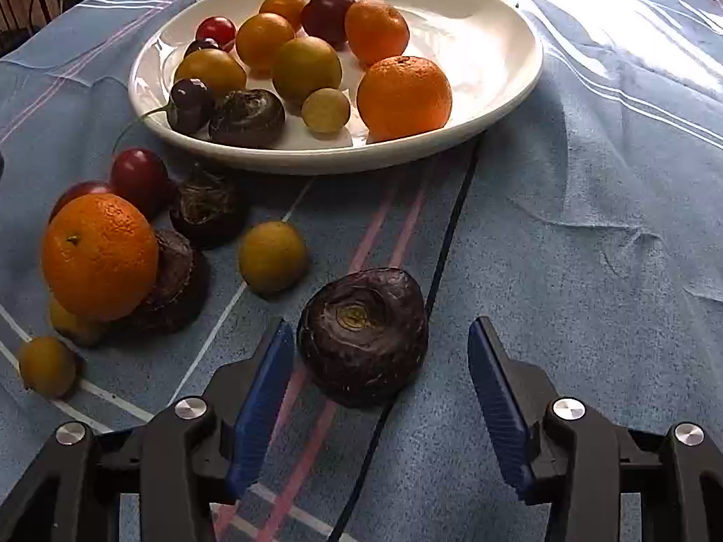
> Does a 5.4cm opening suffice to grasp the small yellow fruit at column 273, row 259 across its width? Format: JSON
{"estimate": true}
> Given the white plate and the small yellow fruit at column 273, row 259, return the one farther from the camera. Format: JSON
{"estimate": "white plate"}
> Next, the distance between the small yellow fruit at column 273, row 259 and the white plate at column 462, row 27. Answer in centimetres. Format: JSON
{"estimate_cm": 23.2}
